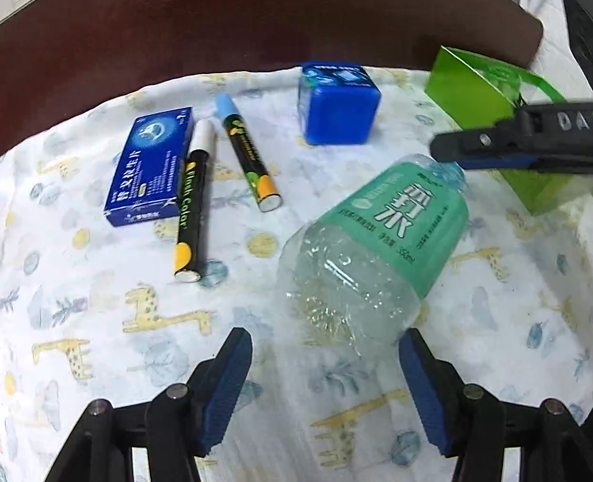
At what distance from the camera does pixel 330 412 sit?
0.125 metres

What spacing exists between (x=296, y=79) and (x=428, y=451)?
1.041ft

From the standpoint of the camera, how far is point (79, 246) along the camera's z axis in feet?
0.553

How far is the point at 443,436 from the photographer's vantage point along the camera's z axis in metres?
0.054

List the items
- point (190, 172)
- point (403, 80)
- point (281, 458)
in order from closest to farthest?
point (281, 458)
point (190, 172)
point (403, 80)

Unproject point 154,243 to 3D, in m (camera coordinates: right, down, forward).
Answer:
(-0.091, 0.000, 0.172)

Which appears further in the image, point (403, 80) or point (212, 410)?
point (403, 80)

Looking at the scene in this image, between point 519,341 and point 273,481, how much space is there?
174 mm

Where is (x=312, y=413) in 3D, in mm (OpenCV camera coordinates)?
(6, 84, 125)

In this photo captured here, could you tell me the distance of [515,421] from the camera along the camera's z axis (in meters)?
0.051

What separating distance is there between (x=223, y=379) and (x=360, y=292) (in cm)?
5.9

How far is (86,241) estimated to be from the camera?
0.170 metres

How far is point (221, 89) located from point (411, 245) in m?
0.226

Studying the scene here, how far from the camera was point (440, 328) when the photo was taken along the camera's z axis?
0.151 meters

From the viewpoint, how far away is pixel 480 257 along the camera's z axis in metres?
0.180

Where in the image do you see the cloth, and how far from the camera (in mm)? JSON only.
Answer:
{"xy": [90, 330], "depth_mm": 139}

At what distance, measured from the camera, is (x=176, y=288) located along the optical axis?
0.517 ft

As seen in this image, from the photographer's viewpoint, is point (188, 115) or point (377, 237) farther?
point (188, 115)
